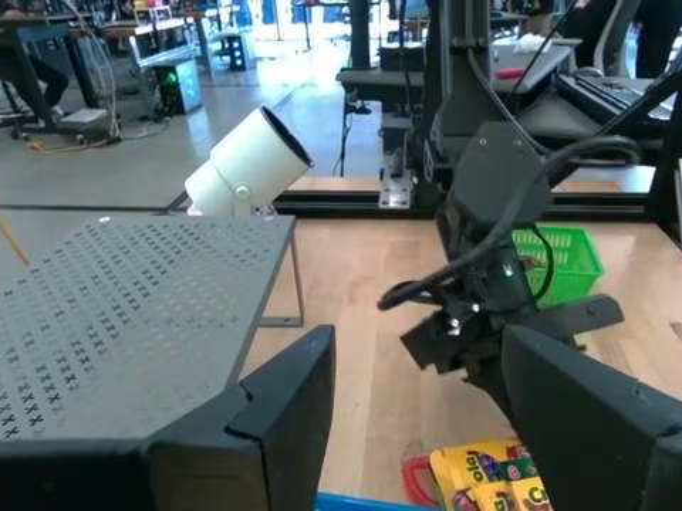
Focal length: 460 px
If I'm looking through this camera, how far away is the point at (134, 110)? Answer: 4.686m
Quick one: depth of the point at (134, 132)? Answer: 4.323m
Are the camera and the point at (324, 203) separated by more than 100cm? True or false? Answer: false
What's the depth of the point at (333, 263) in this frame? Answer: 0.648m
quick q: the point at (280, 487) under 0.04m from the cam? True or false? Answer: false
